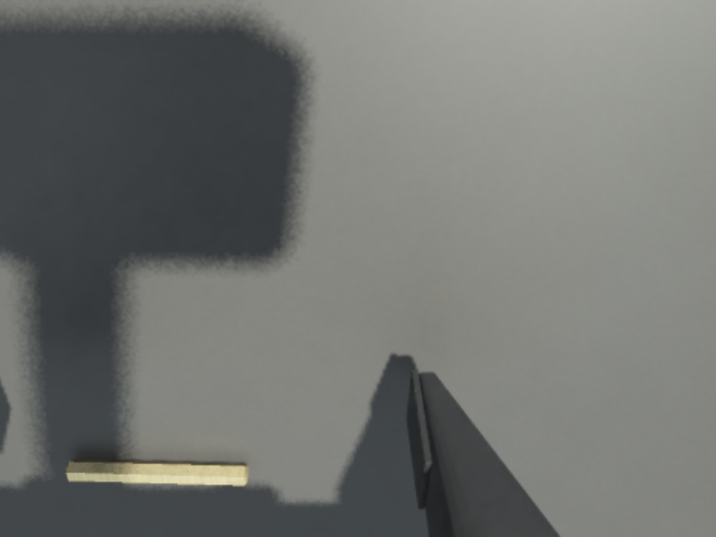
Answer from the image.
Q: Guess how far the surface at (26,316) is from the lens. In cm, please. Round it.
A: It's 11 cm away.
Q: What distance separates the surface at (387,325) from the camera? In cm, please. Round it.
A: 11 cm, roughly.
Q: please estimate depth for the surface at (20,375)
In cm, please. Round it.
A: It's roughly 12 cm from the lens.
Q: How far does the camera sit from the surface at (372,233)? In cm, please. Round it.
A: It's roughly 11 cm from the lens.
